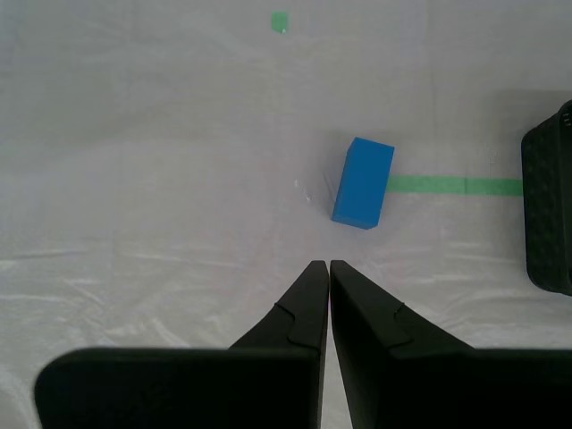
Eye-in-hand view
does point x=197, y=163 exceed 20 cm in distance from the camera Yes.
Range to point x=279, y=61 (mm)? 382 mm.
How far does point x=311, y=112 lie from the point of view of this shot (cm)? 38 cm.
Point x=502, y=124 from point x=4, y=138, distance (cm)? 53 cm.
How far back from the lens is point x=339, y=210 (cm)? 33 cm.
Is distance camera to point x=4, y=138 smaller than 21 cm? No.
